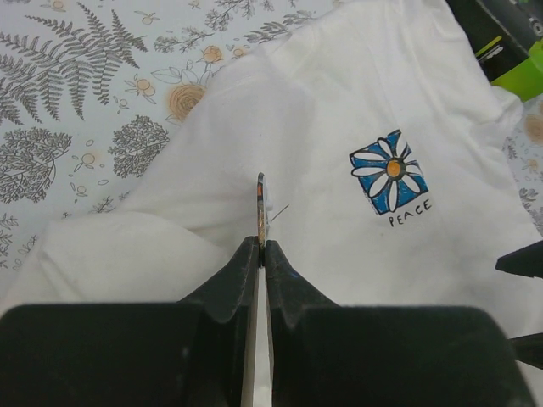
(1) Depth to the point at [473, 84], please.
Solution: 38.7 cm
(2) Depth to the point at [149, 38], please.
Solution: 30.2 cm
(3) Depth to the point at [483, 225], please.
Solution: 35.7 cm
